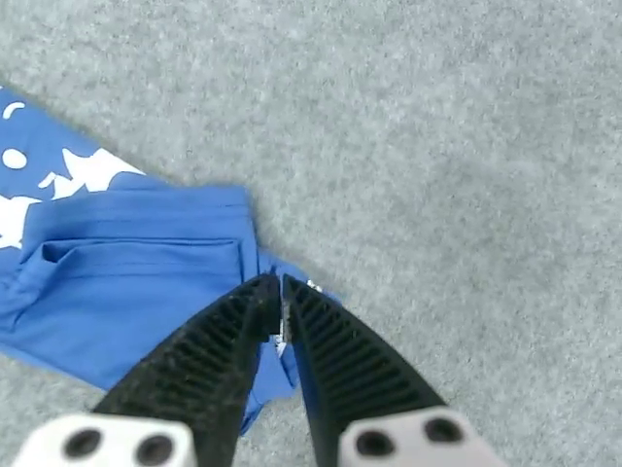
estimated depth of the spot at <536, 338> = 11.6 inches
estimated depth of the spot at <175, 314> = 9.4 inches
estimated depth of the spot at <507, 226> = 11.2 inches
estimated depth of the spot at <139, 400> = 3.3 inches
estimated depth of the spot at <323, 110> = 10.2 inches
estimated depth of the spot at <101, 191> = 9.2 inches
